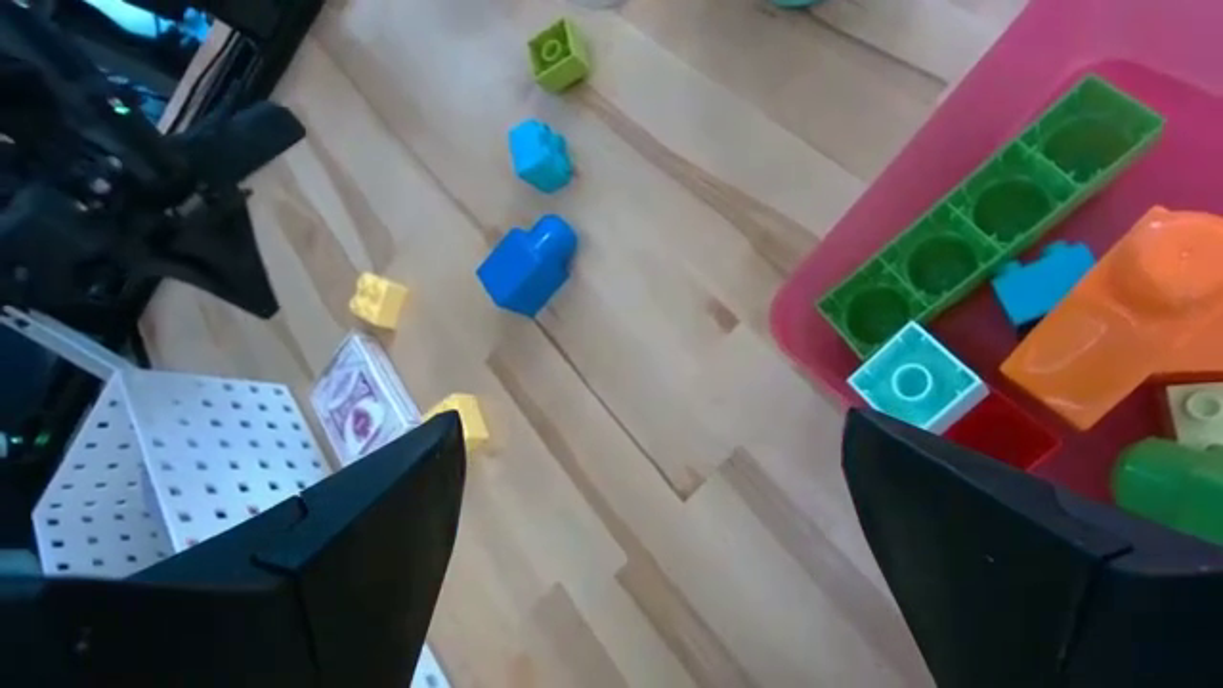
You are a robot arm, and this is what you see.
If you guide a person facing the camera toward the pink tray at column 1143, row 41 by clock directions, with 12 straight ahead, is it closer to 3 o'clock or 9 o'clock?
9 o'clock

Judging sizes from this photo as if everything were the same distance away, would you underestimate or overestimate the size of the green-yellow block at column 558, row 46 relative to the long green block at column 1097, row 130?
underestimate

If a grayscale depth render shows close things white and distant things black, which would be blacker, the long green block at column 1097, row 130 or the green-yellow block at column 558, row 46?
the green-yellow block

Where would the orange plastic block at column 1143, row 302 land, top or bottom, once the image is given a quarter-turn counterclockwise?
top

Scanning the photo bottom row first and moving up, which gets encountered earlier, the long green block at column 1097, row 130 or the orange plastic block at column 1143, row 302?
the orange plastic block

